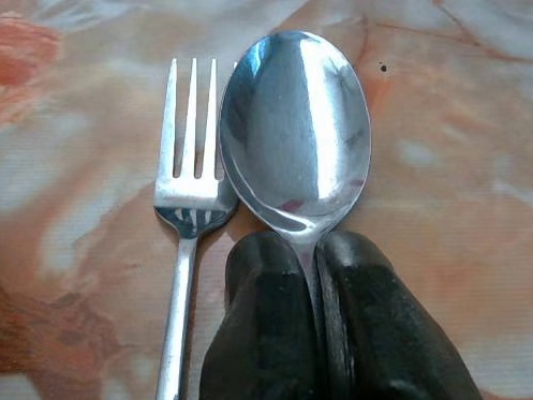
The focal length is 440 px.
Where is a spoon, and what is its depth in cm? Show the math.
Pixel: (295, 120)
Edge pixels: (224, 163), (358, 197)
Size in pixels = √((358 − 224)² + (197 − 163)²) = 138 px
True size ≈ 3.8 cm
Depth = focal length × true size / size in pixels = 440 × 3.8 / 138 = 12.1 cm
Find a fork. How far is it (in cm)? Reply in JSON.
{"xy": [194, 204], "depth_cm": 11.1}
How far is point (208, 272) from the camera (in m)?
0.106
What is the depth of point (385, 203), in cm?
11.9
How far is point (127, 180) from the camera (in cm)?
12.3
